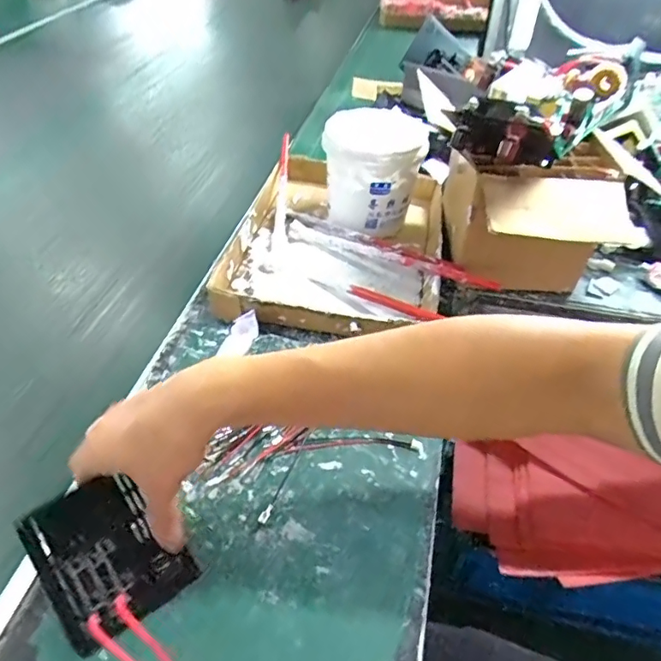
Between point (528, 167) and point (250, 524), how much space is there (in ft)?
1.354

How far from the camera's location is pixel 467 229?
56.7 centimetres

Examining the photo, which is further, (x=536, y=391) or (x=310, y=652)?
(x=310, y=652)

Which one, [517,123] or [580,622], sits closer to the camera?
[517,123]

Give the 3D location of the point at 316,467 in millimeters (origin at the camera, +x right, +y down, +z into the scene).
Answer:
(-12, 115, 442)

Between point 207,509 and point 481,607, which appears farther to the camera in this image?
point 481,607

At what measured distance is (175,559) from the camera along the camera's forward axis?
1.198 ft

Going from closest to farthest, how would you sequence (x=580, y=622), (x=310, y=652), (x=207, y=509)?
1. (x=310, y=652)
2. (x=207, y=509)
3. (x=580, y=622)

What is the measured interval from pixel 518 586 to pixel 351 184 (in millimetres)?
643

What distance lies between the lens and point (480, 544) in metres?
0.837

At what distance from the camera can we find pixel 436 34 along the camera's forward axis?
3.156 feet

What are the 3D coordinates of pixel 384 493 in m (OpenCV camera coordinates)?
(0.044, 0.132, 0.427)

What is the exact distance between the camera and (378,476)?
43.6 cm

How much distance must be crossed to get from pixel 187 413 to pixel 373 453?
0.187m

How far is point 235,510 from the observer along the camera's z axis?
0.411 meters

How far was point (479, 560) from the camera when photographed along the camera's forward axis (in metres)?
0.825

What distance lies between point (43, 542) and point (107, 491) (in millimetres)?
49

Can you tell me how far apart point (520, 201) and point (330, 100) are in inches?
30.94

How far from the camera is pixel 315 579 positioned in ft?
1.245

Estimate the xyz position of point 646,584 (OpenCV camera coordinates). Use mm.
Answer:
(464, 373, 777)

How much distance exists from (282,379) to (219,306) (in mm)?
267

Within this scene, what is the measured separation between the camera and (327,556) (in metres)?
0.390

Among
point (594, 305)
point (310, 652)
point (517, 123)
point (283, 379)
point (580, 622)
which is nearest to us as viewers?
point (283, 379)
